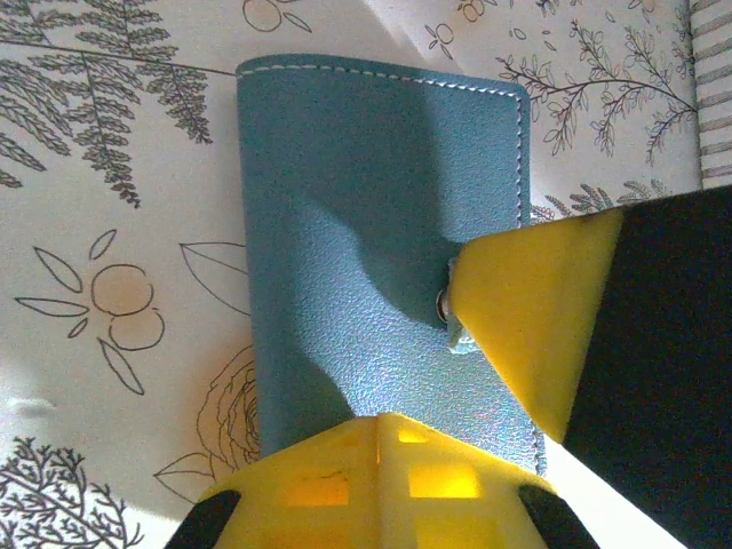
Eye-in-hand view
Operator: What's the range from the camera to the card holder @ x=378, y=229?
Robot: From the lens, the card holder @ x=378, y=229 is about 9.3 cm away.
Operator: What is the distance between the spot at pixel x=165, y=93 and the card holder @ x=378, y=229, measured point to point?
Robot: The spot at pixel x=165, y=93 and the card holder @ x=378, y=229 sit about 5.1 cm from each other.
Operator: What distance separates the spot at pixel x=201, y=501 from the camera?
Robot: Seen from the camera, the spot at pixel x=201, y=501 lies at a depth of 6.1 cm.
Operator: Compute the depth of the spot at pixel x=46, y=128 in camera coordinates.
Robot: Relative to the camera, the spot at pixel x=46, y=128 sits at a depth of 7.9 cm.
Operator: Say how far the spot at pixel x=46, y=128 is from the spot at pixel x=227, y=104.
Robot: The spot at pixel x=46, y=128 and the spot at pixel x=227, y=104 are 3.3 cm apart.
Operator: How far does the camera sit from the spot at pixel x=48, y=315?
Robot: From where the picture was taken, the spot at pixel x=48, y=315 is about 8.0 cm away.
